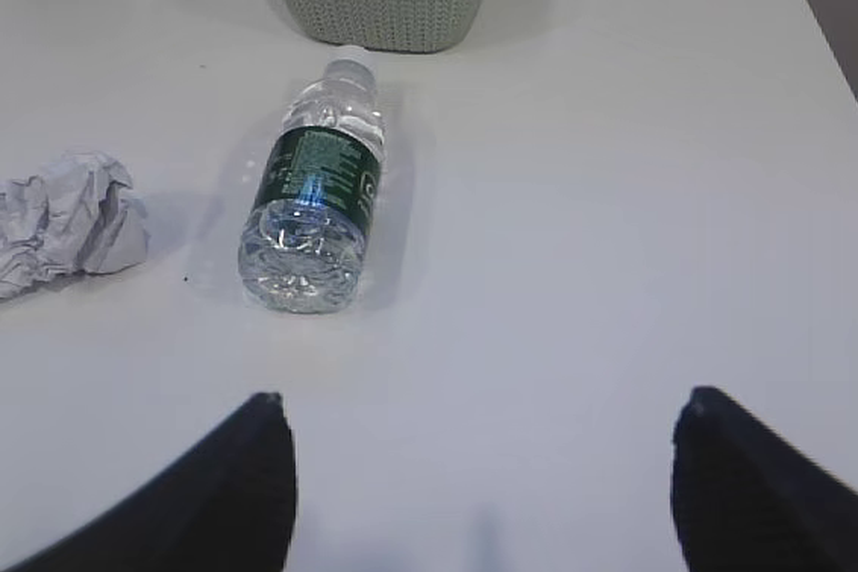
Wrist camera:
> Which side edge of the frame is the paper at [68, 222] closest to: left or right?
left
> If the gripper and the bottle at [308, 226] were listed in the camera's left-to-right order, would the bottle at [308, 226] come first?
yes
